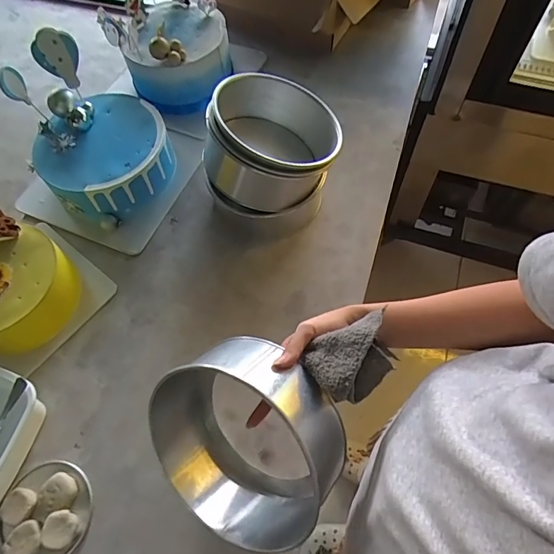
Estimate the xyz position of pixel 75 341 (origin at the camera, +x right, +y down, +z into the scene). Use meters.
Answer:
(-0.301, 0.096, 0.638)

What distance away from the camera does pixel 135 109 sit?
72.6 cm

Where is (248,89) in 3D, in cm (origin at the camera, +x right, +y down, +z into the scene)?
(-4.3, -28.8, 65.4)

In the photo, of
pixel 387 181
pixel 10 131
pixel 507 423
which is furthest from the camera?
pixel 10 131

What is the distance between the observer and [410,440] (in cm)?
36.2

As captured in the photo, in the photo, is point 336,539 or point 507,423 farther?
point 336,539

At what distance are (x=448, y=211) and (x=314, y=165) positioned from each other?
3.074ft

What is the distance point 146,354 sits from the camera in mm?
615

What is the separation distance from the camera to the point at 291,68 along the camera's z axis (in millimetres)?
912

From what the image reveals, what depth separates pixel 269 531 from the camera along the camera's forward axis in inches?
18.43

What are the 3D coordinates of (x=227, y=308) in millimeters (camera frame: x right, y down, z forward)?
(-73, 46, 634)

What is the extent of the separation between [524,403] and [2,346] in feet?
2.124

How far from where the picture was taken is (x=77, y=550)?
0.513 meters

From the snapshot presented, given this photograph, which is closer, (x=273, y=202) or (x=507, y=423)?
(x=507, y=423)

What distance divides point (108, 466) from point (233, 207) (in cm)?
38.8

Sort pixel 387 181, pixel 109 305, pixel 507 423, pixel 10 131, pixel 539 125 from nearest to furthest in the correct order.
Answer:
pixel 507 423 < pixel 109 305 < pixel 387 181 < pixel 539 125 < pixel 10 131

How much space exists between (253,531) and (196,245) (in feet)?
1.324

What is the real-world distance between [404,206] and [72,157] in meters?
0.903

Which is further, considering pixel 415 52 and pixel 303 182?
pixel 415 52

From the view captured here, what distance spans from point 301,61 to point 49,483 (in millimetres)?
872

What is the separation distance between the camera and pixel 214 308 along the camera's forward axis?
63.6 centimetres

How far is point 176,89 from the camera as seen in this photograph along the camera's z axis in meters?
0.781

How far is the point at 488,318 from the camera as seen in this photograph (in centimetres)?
41.2
